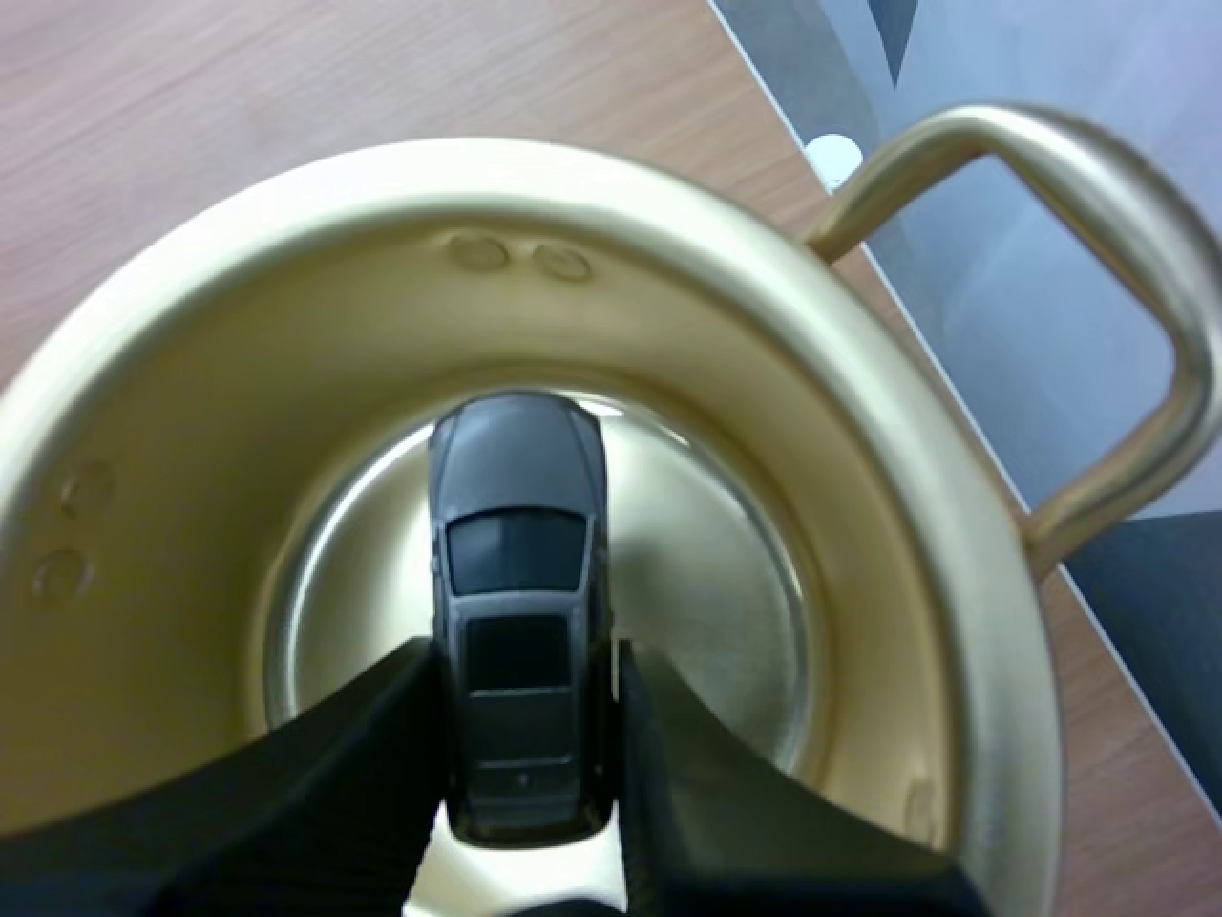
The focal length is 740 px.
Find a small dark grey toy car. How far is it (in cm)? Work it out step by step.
Pixel: (518, 606)
Opposite edges: (515, 394), (526, 846)
Apparent span = sqrt((526 - 515)^2 + (846 - 394)^2) = 452 px
Actual span: about 6.7 cm
Distance = focal length * actual span / apparent span = 740 * 6.7 / 452 = 11.0 cm
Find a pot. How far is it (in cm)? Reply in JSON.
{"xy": [210, 459], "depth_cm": 14.0}
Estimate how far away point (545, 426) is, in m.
0.11
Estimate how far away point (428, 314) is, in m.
0.14
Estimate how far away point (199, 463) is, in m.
0.14
